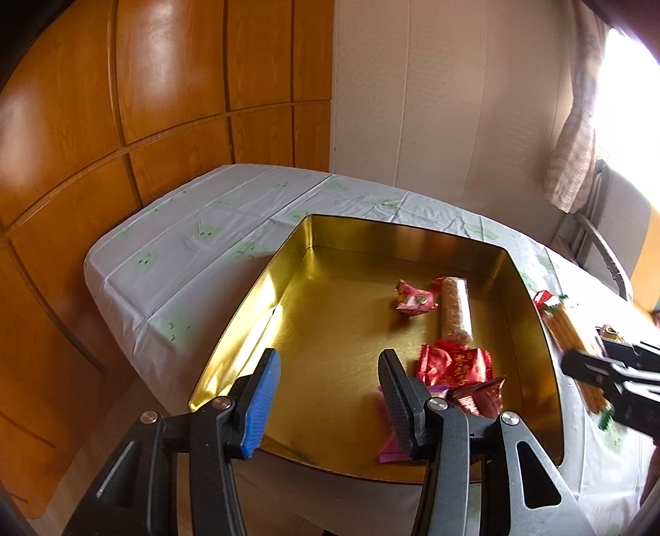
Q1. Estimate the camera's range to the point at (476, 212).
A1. approx. 46.4 inches

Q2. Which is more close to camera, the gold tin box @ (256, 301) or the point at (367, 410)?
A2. the point at (367, 410)

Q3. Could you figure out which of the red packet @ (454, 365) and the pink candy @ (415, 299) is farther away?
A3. the pink candy

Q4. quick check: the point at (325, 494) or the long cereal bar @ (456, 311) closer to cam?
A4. the point at (325, 494)

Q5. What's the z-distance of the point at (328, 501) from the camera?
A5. approx. 5.3 inches

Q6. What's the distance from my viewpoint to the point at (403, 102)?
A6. approx. 39.2 inches

